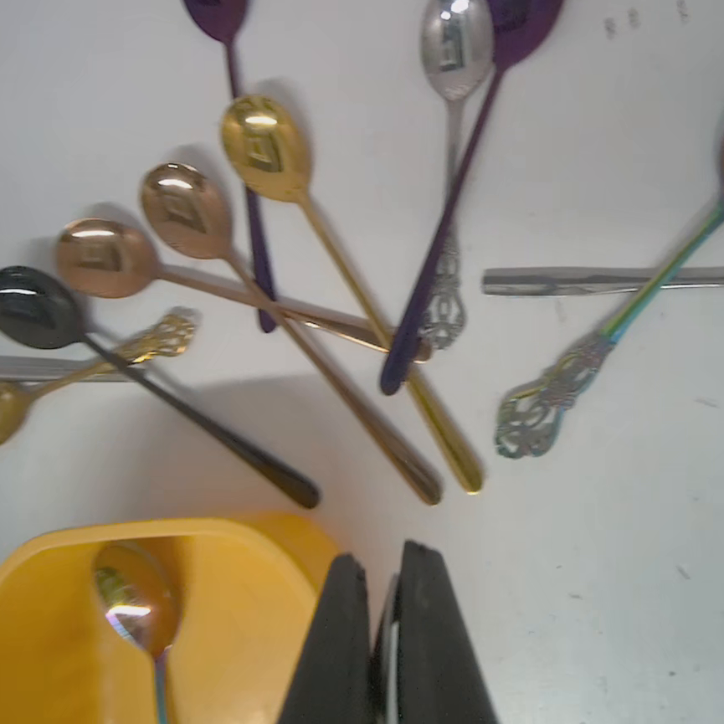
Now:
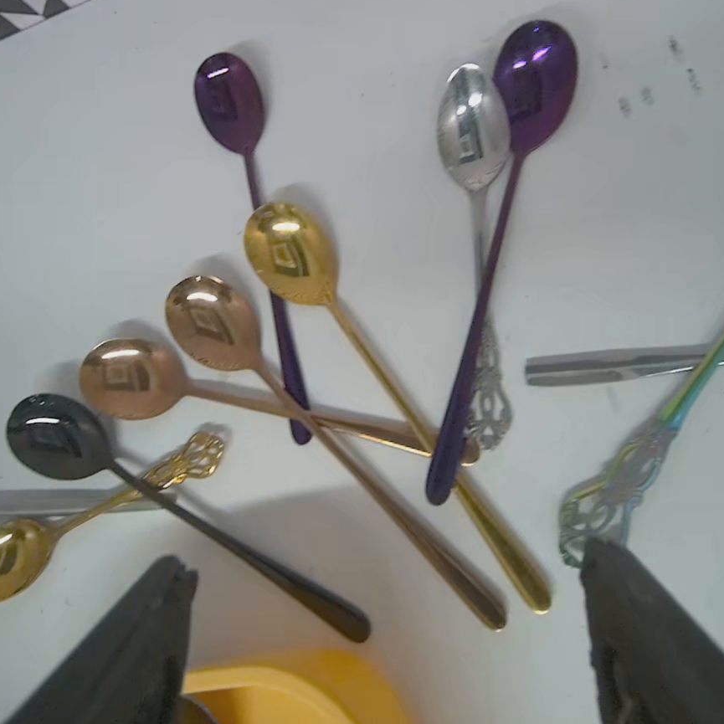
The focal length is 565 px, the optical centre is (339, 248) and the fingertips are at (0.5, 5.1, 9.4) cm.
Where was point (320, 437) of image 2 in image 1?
[285, 327]
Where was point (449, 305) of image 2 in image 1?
[417, 212]
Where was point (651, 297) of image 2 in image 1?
[608, 220]
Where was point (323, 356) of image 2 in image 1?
[292, 252]
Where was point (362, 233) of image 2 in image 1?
[338, 133]
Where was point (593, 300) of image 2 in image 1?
[553, 219]
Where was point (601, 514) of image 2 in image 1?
[536, 413]
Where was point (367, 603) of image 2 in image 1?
[319, 476]
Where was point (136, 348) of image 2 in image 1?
[110, 229]
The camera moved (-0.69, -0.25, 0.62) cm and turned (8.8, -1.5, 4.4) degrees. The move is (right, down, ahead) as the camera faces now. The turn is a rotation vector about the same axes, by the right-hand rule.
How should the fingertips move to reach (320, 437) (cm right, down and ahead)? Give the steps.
Match in image 1: (285, 327)
Lens distortion: small, but non-square pixels can throw off triangulation
Estimated depth ≈ 26.5 cm
Right of the camera ≈ -0.9 cm
Down from the camera ≈ 8.3 cm
From the fingertips = (right, down, depth) − fingertips = (-0.9, 8.3, 26.5) − (0.5, 5.1, 9.4) = (-1.4, 3.2, 17.1) cm
Would closing now pinch that exact spot? no
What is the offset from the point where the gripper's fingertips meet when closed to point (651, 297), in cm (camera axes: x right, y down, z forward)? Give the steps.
Match in image 1: (608, 220)
Lens distortion: small
Corrected for the turn = (608, 220) rotated by (-8.8, 1.5, -4.4) degrees = (627, 286)
Disparity in x = 627 − 651 = -24 px
Pixels from centre = 627 − 339 = 288 px
Depth = (focal length × move right − pixels from centre × move ahead) / disparity = (565 × (-0.69) − 288 × 0.62) / (-24) = (-389.85 − 178.56) / (-24) = -568.41 / (-24) = 23.7 cm
Right of the camera ≈ 13.0 cm
Down from the camera ≈ 1.9 cm
From the fingertips = (right, down, depth) − fingertips = (13.0, 1.9, 23.7) − (0.5, 5.1, 9.4) = (12.5, -3.2, 14.3) cm
Would closing now pinch that exact spot? no
